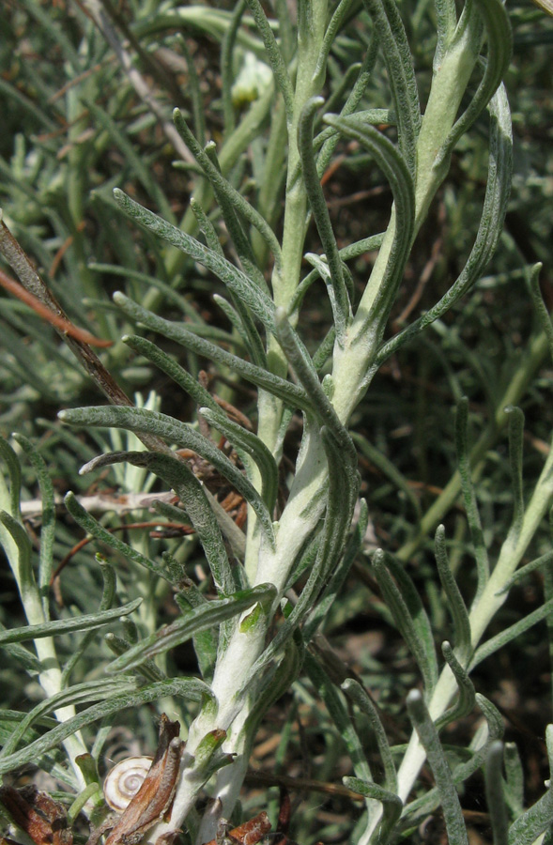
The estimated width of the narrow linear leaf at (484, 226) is 0.3 cm.
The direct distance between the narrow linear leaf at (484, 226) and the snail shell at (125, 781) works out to 7.9 cm.
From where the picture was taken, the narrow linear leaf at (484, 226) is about 11.5 cm away.
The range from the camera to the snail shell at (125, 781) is 11.5 cm.
